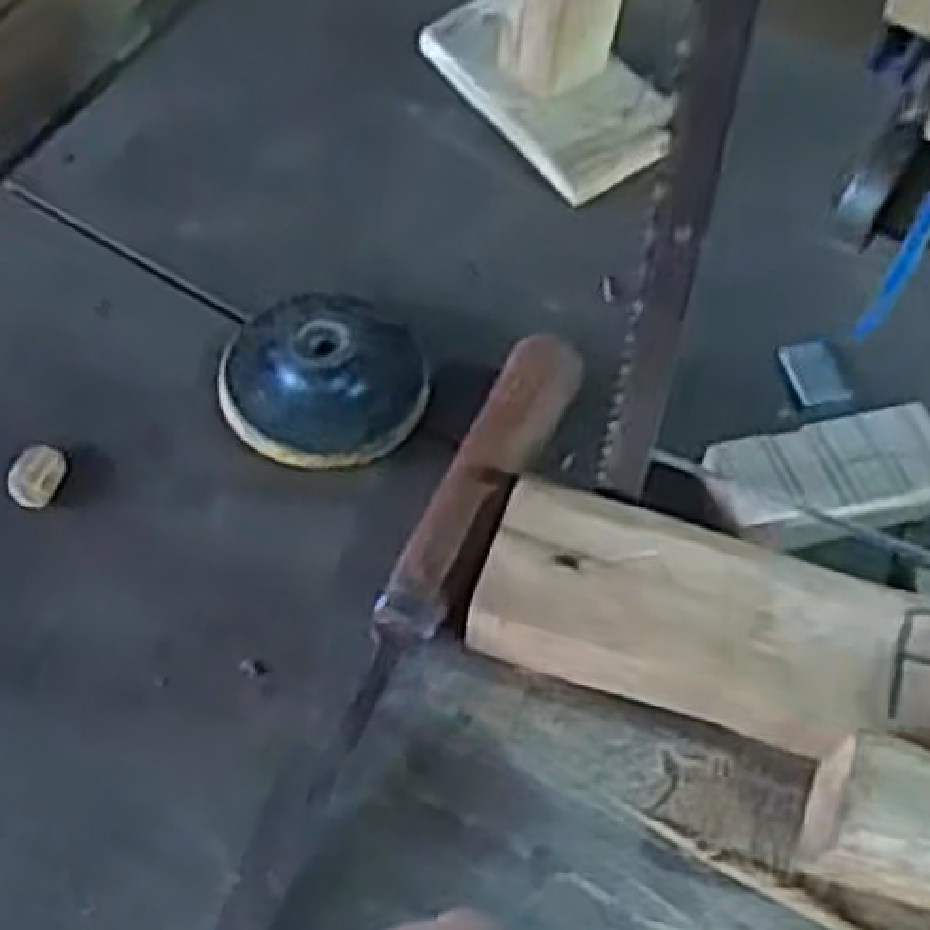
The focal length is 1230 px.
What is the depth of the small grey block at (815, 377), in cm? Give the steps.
Endpoints: (802, 342), (831, 412)
True span ~ 3.4 cm
Span in the image = sqrt((831 - 802)**2 + (412 - 342)**2) = 76 px
Depth = focal length * true span / span in the image = 1230 * 3.4 / 76 = 55.0 cm
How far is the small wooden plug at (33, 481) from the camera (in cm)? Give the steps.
Endpoints: (37, 444), (37, 511)
True span ~ 2.9 cm
Span in the image = 511 - 444 = 67 px
Depth = focal length * true span / span in the image = 1230 * 2.9 / 67 = 53.2 cm
